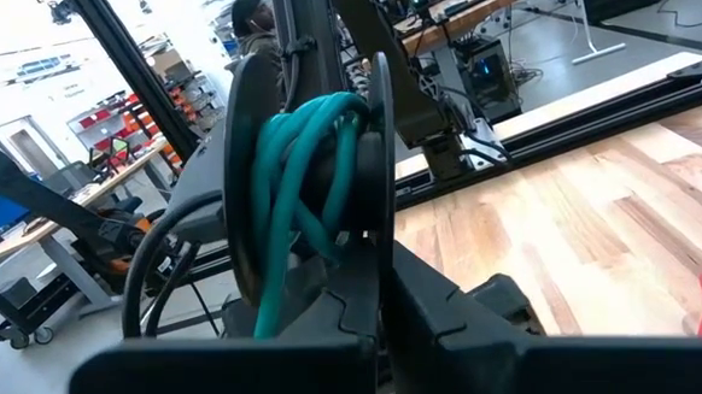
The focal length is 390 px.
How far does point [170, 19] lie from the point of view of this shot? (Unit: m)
I'd estimate 4.760m.

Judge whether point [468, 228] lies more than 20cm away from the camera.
yes

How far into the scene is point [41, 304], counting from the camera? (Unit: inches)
It's roughly 111.4in from the lens.

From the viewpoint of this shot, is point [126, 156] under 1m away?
no

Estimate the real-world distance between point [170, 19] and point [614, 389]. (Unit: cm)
Somewhere around 570.9cm.

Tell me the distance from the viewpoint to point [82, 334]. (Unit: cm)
Depth: 259.0cm.

